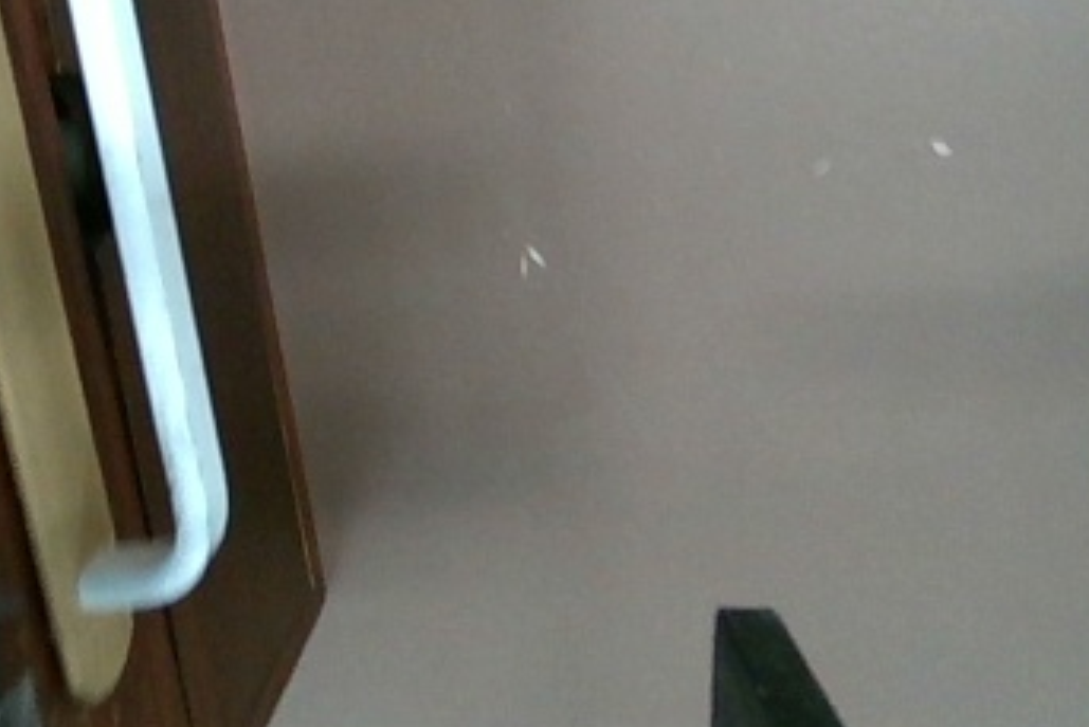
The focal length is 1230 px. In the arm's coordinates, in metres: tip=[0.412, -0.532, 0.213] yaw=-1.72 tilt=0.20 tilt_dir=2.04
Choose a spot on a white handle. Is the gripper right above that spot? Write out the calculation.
White handle: at (141, 576)
Spot straight below the gripper: (516, 267)
Error right in the image ≈ -0.056 m
Error up in the image ≈ -0.023 m
Image right, in the arm's axes = (cos(yaw), sin(yaw)) = (cos(-1.72), sin(-1.72)) = (-0.149, -0.989)
Image up, in the arm's axes = (-sin(yaw), cos(yaw)) = (0.989, -0.149)
Move = error right * image right + error up * image up = -0.056 * (-0.149, -0.989) + (-0.023) * (0.989, -0.149) = (-0.014, 0.059) m
Goal = tip + move = (0.412, -0.532) + (-0.014, 0.059) = (0.398, -0.473) m
Distance to move = sqrt((-0.014)^2 + 0.059^2) = 0.061 m
Lined up (within 0.02 m)? 0.061 >= 0.02, so no
